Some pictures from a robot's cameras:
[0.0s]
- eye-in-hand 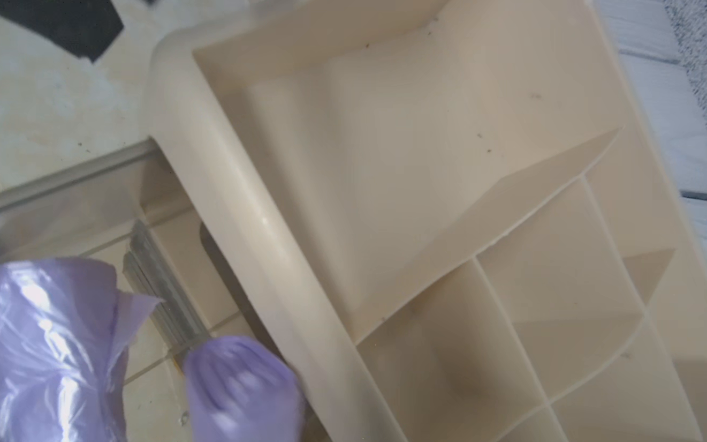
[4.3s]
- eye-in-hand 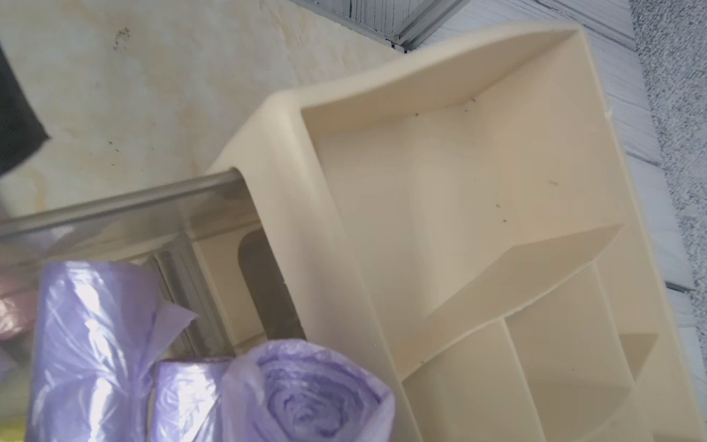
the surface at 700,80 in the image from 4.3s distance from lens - 0.415 meters
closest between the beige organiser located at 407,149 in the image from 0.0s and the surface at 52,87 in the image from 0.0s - The beige organiser located at 407,149 in the image from 0.0s
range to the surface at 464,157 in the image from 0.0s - 0.172 meters
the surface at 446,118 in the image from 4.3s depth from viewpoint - 0.185 meters
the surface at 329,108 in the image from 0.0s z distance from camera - 0.139 meters
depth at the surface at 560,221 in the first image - 0.154 meters
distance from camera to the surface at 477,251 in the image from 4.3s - 0.179 meters
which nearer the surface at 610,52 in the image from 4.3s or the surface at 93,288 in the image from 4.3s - The surface at 93,288 in the image from 4.3s
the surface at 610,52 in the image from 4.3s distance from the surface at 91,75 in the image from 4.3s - 0.539 meters
